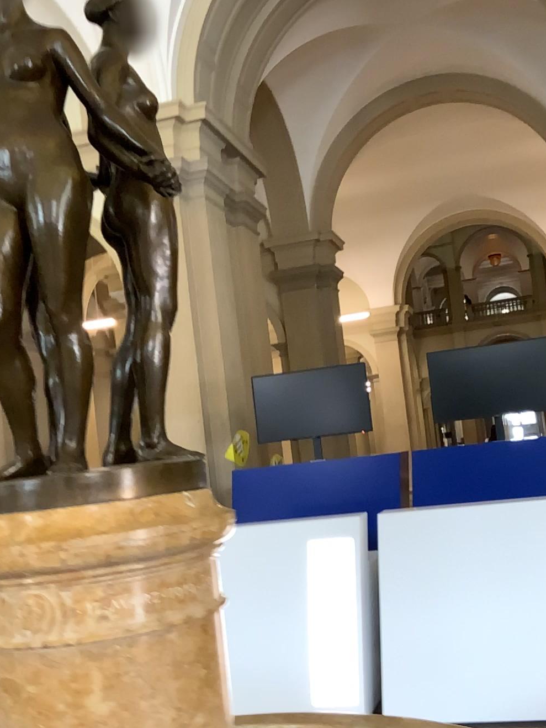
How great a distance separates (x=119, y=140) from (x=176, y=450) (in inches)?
23.1

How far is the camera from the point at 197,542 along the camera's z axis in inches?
62.0

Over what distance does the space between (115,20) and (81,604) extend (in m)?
1.15

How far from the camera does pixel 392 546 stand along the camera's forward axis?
470 centimetres

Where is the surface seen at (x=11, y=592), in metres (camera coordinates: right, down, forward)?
(-0.44, 0.38, 1.49)

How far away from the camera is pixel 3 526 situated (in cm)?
148

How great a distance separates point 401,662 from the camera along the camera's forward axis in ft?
15.3

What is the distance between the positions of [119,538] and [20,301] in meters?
0.44

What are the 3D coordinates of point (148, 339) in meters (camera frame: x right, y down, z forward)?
(-0.24, -0.05, 1.74)

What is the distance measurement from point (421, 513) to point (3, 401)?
11.2ft

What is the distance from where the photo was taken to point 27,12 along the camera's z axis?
63.4 inches

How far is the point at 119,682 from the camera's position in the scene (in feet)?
4.82

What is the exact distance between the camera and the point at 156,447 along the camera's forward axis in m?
1.70

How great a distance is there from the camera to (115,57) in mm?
1747

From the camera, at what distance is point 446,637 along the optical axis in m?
4.61

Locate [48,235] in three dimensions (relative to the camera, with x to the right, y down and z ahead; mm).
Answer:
(-383, -218, 1536)
